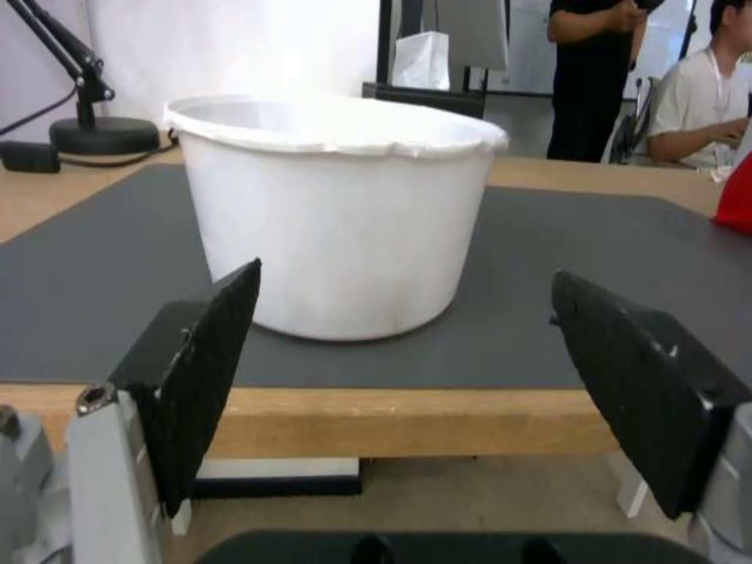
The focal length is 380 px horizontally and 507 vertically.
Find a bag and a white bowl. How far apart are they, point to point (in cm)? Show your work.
Bag: pixel (421, 56), depth ≈ 69.2 cm
White bowl: pixel (353, 194), depth ≈ 19.6 cm
Gap in the image plane ≈ 29.1 cm
Depth gap = 69.2 - 19.6 = 49.6 cm
Straight-line distance = √(gap in the image plane² + depth gap²) = √(29.1² + 49.6²) = 57.5 cm
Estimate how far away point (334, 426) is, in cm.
19.6
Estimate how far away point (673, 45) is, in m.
2.789
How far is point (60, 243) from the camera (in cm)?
31.4
